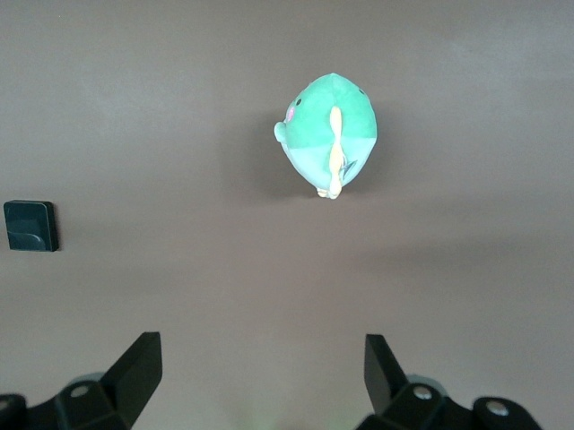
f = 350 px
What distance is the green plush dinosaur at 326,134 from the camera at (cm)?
35.9 cm

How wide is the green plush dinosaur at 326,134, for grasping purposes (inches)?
4.1 in

